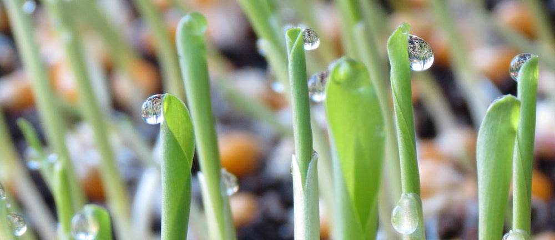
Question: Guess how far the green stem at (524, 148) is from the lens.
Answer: 7.3 centimeters.

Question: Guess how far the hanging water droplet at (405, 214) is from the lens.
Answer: 7.1 centimeters.

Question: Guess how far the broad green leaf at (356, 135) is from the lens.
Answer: 6.6 centimeters.

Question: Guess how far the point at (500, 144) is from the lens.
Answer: 6.9 centimeters.

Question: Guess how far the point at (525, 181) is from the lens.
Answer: 7.4 centimeters.

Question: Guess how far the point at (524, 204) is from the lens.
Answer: 7.5 centimeters.

